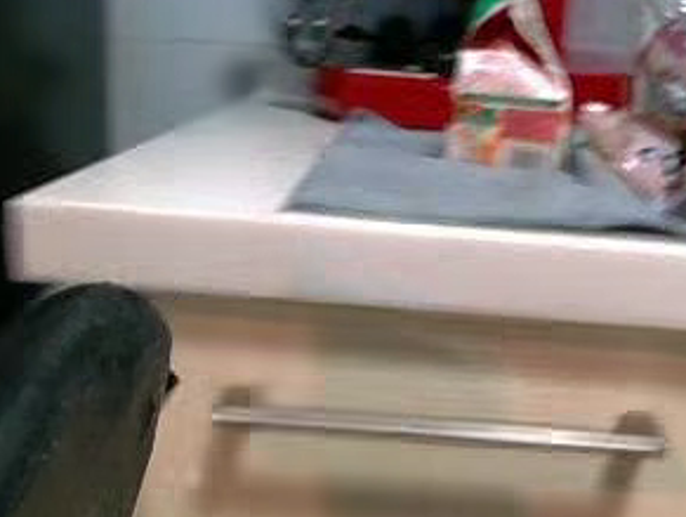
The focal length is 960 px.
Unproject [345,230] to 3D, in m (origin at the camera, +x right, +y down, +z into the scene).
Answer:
(0.001, -0.013, 0.436)

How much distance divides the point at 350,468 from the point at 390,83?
0.387 meters

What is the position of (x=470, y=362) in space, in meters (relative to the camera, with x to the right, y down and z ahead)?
(0.061, 0.049, 0.453)

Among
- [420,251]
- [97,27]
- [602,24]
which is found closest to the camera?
[420,251]

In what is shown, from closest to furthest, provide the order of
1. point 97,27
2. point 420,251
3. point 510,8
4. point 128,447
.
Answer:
point 128,447
point 420,251
point 510,8
point 97,27

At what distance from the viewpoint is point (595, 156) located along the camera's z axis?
1.839ft

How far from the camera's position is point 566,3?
751mm

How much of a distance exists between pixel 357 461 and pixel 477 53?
253 mm

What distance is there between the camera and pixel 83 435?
0.255ft

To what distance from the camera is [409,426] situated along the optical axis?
0.457 metres

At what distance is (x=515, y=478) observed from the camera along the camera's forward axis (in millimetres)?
468

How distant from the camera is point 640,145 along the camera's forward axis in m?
0.537

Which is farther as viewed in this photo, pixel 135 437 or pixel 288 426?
pixel 288 426

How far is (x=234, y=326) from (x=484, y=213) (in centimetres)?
13.0

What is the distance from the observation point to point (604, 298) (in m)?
0.436

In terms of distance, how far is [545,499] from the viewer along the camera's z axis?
1.540 ft

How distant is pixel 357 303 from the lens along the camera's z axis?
1.471 ft

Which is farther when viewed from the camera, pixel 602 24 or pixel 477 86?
pixel 602 24

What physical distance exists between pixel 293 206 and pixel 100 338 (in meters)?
0.357

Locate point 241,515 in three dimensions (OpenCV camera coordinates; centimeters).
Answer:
(-5.0, 12.9, 48.5)

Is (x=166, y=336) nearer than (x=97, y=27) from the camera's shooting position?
Yes

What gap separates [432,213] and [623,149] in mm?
165

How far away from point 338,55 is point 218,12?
0.207 metres
